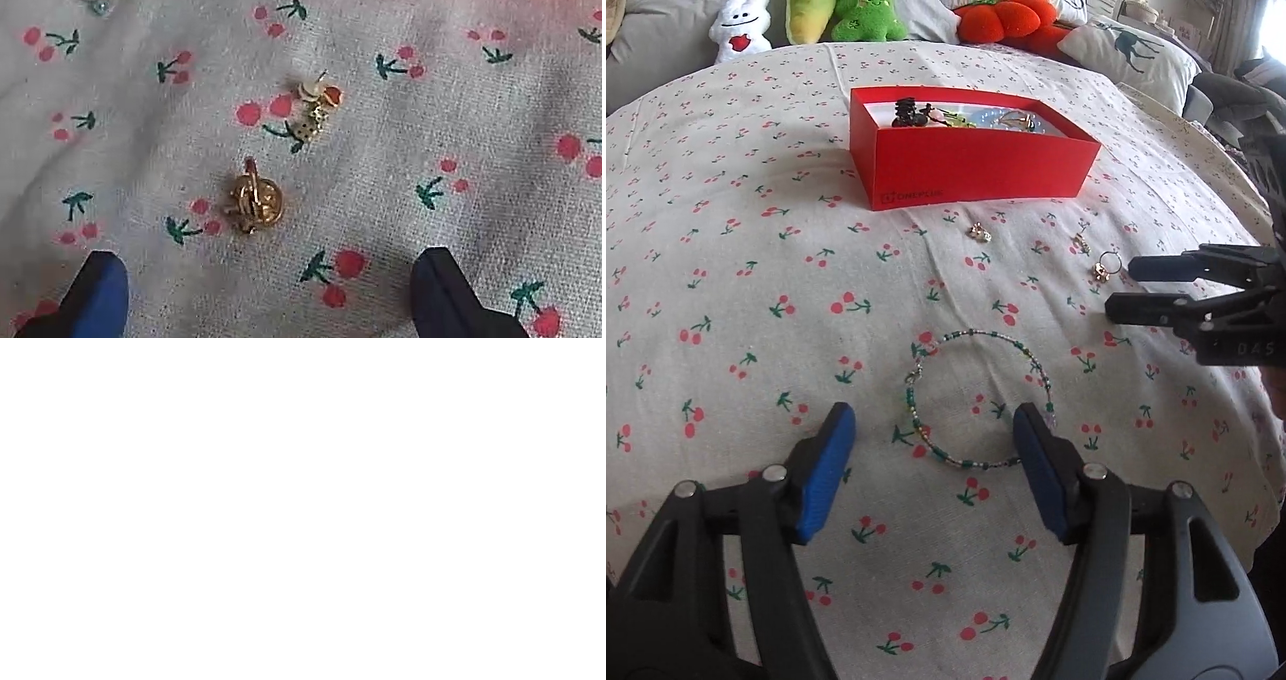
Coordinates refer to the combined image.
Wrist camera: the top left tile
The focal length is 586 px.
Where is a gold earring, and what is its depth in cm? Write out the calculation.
Pixel: (256, 197)
Edge pixels: (233, 181), (274, 225)
Size in the image = √((274 - 233)² + (225 - 181)²) = 60 px
True size ≈ 1.4 cm
Depth = focal length · true size / size in the image = 586 · 1.4 / 60 = 13.7 cm
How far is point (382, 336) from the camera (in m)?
0.11
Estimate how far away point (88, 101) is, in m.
0.15
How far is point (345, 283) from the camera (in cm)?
11.9
